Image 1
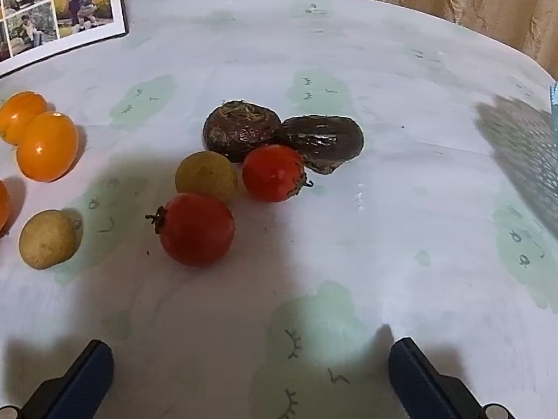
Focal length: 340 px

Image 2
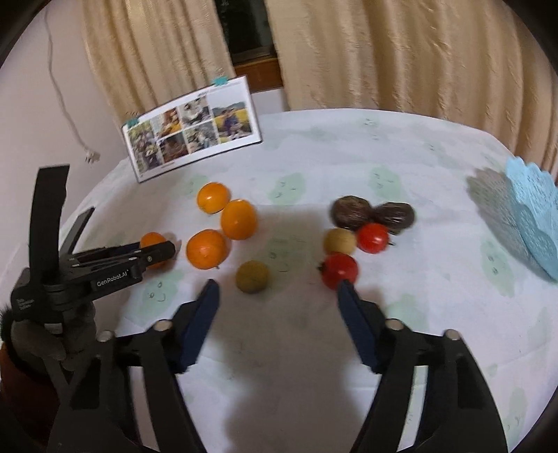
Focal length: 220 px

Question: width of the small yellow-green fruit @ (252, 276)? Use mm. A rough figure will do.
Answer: The real width of the small yellow-green fruit @ (252, 276) is roughly 28 millimetres.

